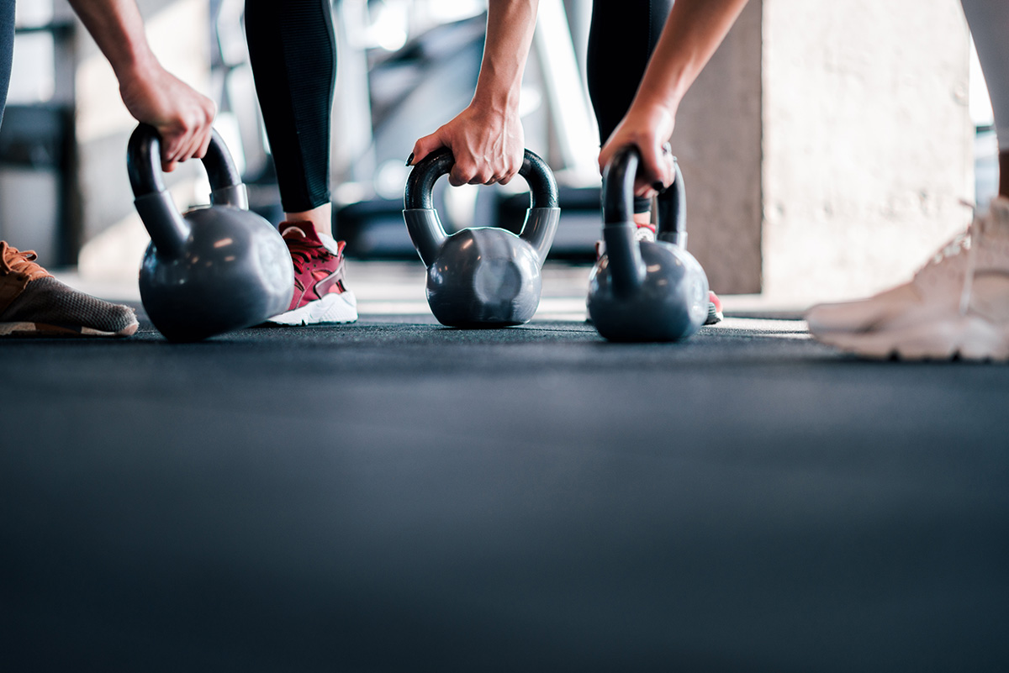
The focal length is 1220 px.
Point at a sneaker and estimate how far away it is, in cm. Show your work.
Pixel: (316, 278)
Edge pixels: (303, 222), (324, 322)
Apparent span = sqrt((324 - 303)^2 + (322 - 222)^2) = 102 px
Real span: about 14.5 cm
Distance from the camera = focal length * real span / apparent span = 1220 * 14.5 / 102 = 173.4 cm
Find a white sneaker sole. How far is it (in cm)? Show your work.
Pixel: (322, 310)
Edge pixels: (267, 322), (356, 303)
Apparent span = sqrt((356 - 267)^2 + (322 - 303)^2) = 91 px
Real span: about 12.9 cm
Distance from the camera = focal length * real span / apparent span = 1220 * 12.9 / 91 = 172.9 cm
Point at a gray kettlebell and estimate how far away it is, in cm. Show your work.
Pixel: (205, 249)
Edge pixels: (142, 124), (243, 325)
Apparent span = sqrt((243 - 142)^2 + (325 - 124)^2) = 225 px
Real span: about 24.8 cm
Distance from the camera = focal length * real span / apparent span = 1220 * 24.8 / 225 = 134.5 cm
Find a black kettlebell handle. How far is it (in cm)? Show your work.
Pixel: (445, 165)
Edge pixels: (407, 180), (556, 181)
Apparent span = sqrt((556 - 407)^2 + (181 - 180)^2) = 149 px
Real span: about 19.6 cm
Distance from the camera = focal length * real span / apparent span = 1220 * 19.6 / 149 = 160.5 cm
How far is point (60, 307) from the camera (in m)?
1.462
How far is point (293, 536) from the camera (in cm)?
89.7
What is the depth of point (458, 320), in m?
1.613
